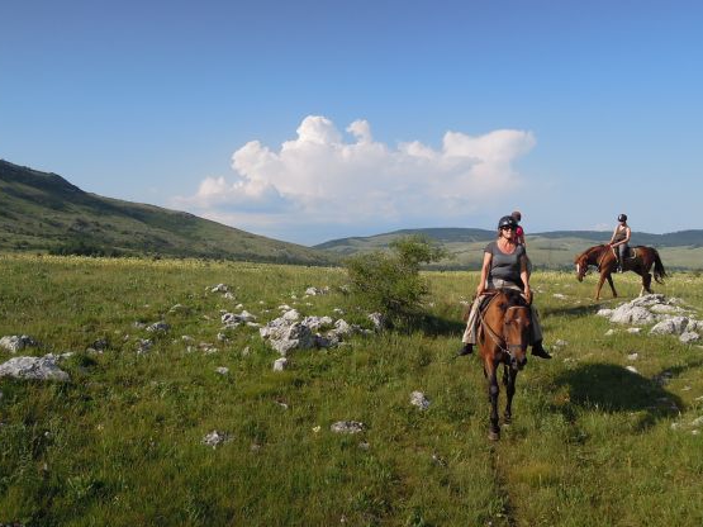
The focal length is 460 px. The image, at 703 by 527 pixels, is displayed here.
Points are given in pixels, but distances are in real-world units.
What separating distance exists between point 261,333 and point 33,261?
28.5 meters

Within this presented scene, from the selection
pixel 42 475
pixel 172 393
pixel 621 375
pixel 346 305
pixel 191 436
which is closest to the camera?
pixel 42 475

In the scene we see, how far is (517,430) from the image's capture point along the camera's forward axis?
10703mm

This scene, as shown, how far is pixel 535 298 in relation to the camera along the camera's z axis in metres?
24.3

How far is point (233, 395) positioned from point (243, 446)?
2.26m

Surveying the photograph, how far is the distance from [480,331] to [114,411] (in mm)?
8952

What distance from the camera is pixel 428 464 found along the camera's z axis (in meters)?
8.91

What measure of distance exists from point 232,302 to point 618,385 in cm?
1456

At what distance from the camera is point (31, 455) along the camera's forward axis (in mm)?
7819

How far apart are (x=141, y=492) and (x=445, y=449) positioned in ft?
18.9

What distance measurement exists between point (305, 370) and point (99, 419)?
17.1ft

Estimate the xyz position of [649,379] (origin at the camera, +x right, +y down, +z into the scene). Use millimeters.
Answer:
(8078, 3168, 13273)

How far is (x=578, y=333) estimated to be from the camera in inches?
683

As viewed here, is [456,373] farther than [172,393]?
Yes

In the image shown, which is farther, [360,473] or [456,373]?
[456,373]

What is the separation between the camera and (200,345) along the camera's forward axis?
14186 mm

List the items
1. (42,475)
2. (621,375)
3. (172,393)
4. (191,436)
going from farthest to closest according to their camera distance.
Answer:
(621,375) > (172,393) > (191,436) > (42,475)

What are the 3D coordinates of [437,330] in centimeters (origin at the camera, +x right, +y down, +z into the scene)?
(328, 258, 1824)

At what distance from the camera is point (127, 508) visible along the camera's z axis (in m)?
6.84

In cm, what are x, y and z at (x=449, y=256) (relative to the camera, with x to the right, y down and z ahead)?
(410, -28, 2002)

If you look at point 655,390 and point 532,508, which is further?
point 655,390

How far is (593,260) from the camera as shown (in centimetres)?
2690

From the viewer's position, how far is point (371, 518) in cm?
726
